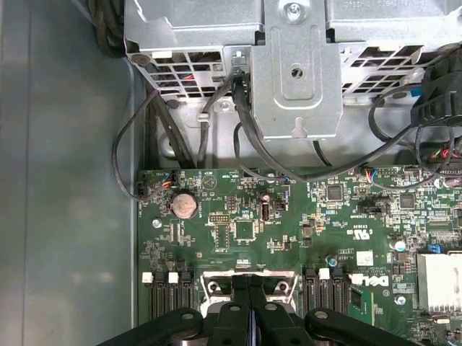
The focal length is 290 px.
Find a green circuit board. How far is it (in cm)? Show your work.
Location: (250, 225)
Edges: (138, 239), (415, 258)
Apparent size = √((415 - 138)² + (258 - 239)²) = 278 px
True size ≈ 22.5 cm
Depth = focal length × true size / apparent size = 290 × 22.5 / 278 = 23.5 cm
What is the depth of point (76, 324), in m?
0.152
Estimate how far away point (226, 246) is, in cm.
23.4
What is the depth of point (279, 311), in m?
0.109
